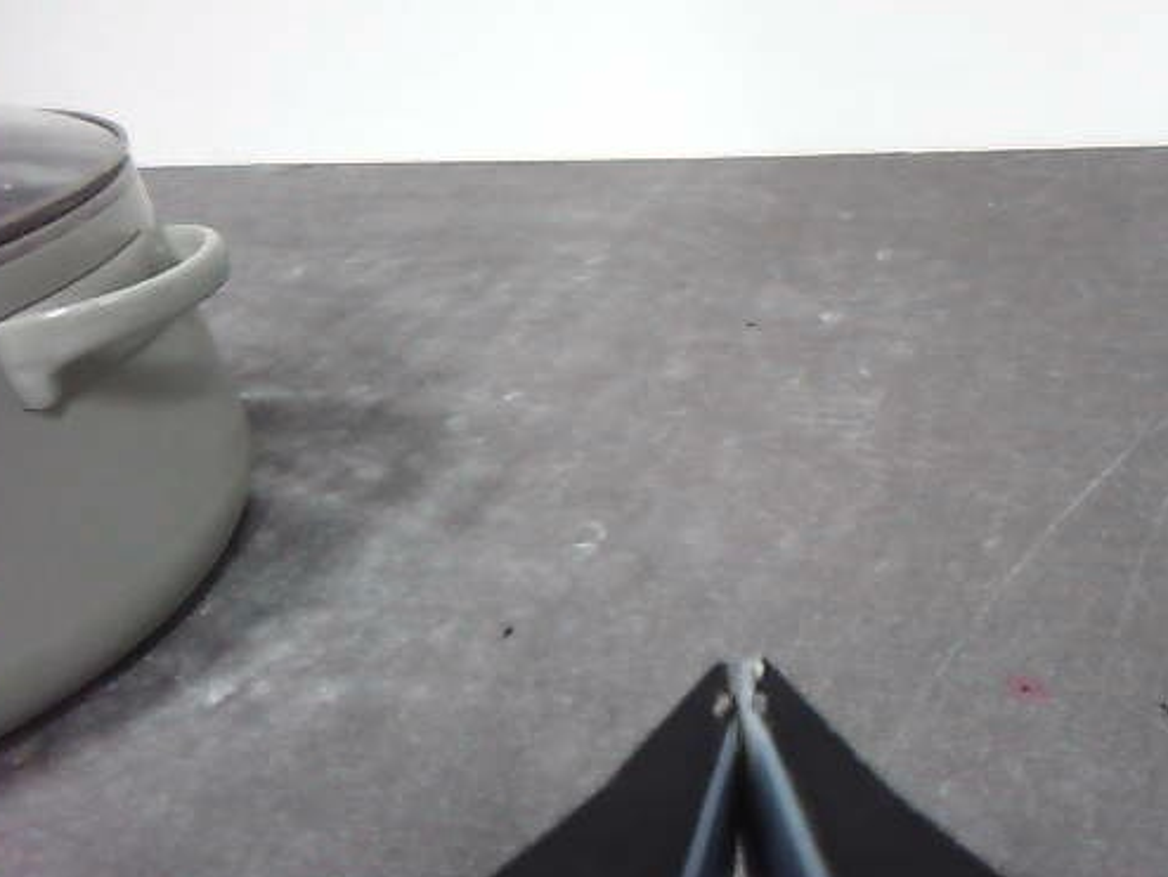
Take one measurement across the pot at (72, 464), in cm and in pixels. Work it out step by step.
Physical span ≈ 17.2 cm
Opposite edges: (108, 124), (108, 670)
Span in pixels = 670 - 124 = 546 px
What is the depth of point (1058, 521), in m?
0.365
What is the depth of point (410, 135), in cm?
82.2
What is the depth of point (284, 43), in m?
0.801
